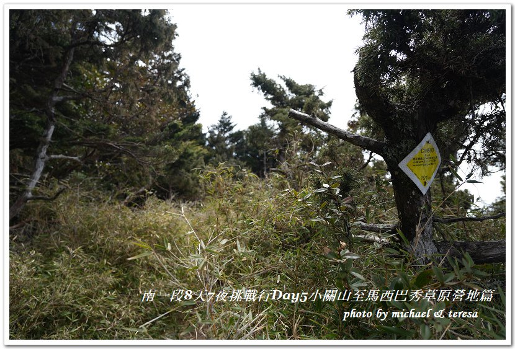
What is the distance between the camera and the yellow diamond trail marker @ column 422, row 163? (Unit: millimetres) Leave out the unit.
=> 1146
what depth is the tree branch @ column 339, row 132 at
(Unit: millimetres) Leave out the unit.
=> 1208
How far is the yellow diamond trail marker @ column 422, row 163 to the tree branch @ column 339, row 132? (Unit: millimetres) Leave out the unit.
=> 286
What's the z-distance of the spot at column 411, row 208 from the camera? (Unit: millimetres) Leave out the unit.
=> 1155
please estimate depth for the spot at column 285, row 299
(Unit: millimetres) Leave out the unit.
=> 1114
